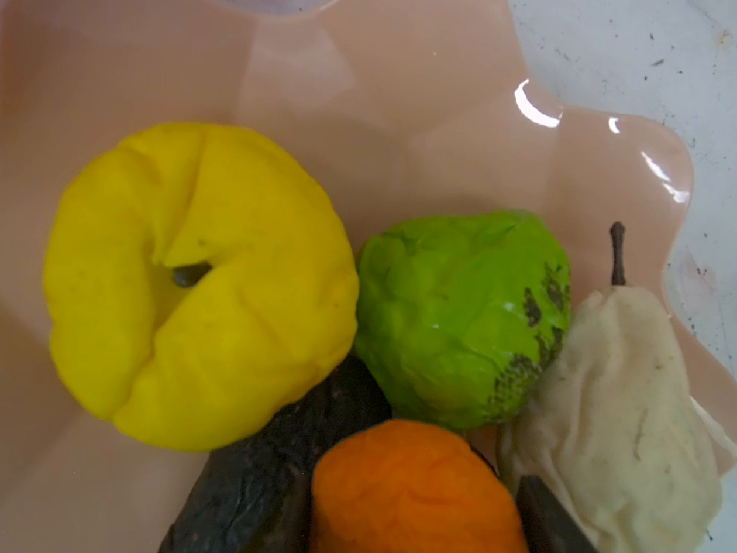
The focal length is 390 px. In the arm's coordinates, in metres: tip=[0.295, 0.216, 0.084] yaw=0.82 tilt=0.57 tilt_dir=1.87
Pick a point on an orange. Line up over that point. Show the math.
Orange: pixel (412, 487)
Where the gripper would land: (411, 498)
Offset right in the picture ≈ -0.005 m
Offset up in the picture ≈ 0.012 m
Picture right, in the arm's axes = (cos(yaw), sin(yaw)) = (cos(0.82), sin(0.82)) = (0.682, 0.731)
Picture up, in the arm's axes = (-sin(yaw), cos(yaw)) = (-0.731, 0.682)
Move = offset right × picture right + offset up × picture up = -0.005 × (0.682, 0.731) + 0.012 × (-0.731, 0.682) = (-0.012, 0.005) m
Target = tip + move = (0.295, 0.216) + (-0.012, 0.005) = (0.283, 0.221) m
Length of the move = √((-0.012)² + 0.005²) = 0.013 m
Already lined up (within 0.02 m)? 0.013 < 0.02, so yes
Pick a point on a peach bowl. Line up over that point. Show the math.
Peach bowl: pixel (351, 85)
Where the gripper would land: (411, 498)
Offset right in the picture ≈ -0.008 m
Offset up in the picture ≈ 0.109 m
Picture right, in the arm's axes = (cos(yaw), sin(yaw)) = (cos(0.82), sin(0.82)) = (0.682, 0.731)
Picture up, in the arm's axes = (-sin(yaw), cos(yaw)) = (-0.731, 0.682)
Move = offset right × picture right + offset up × picture up = -0.008 × (0.682, 0.731) + 0.109 × (-0.731, 0.682) = (-0.085, 0.068) m
Target = tip + move = (0.295, 0.216) + (-0.085, 0.068) = (0.210, 0.284) m
Length of the move = √((-0.085)² + 0.068²) = 0.109 m
Already lined up (within 0.02 m)? 0.109 ≥ 0.02, so no
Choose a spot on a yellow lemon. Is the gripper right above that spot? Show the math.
Yellow lemon: pixel (199, 279)
Where the gripper would land: (411, 498)
Offset right in the picture ≈ -0.044 m
Offset up in the picture ≈ 0.049 m
Picture right, in the arm's axes = (cos(yaw), sin(yaw)) = (cos(0.82), sin(0.82)) = (0.682, 0.731)
Picture up, in the arm's axes = (-sin(yaw), cos(yaw)) = (-0.731, 0.682)
Move = offset right × picture right + offset up × picture up = -0.044 × (0.682, 0.731) + 0.049 × (-0.731, 0.682) = (-0.066, 0.001) m
Target = tip + move = (0.295, 0.216) + (-0.066, 0.001) = (0.229, 0.217) m
Length of the move = √((-0.066)² + 0.001²) = 0.066 m
Lined up (within 0.02 m)? 0.066 ≥ 0.02, so no
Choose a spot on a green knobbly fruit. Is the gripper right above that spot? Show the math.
Green knobbly fruit: pixel (460, 316)
Where the gripper would land: (411, 498)
Offset right in the picture ≈ 0.014 m
Offset up in the picture ≈ 0.041 m
Picture right, in the arm's axes = (cos(yaw), sin(yaw)) = (cos(0.82), sin(0.82)) = (0.682, 0.731)
Picture up, in the arm's axes = (-sin(yaw), cos(yaw)) = (-0.731, 0.682)
Move = offset right × picture right + offset up × picture up = 0.014 × (0.682, 0.731) + 0.041 × (-0.731, 0.682) = (-0.020, 0.038) m
Target = tip + move = (0.295, 0.216) + (-0.020, 0.038) = (0.275, 0.254) m
Length of the move = √((-0.020)² + 0.038²) = 0.043 m
Lined up (within 0.02 m)? 0.043 ≥ 0.02, so no
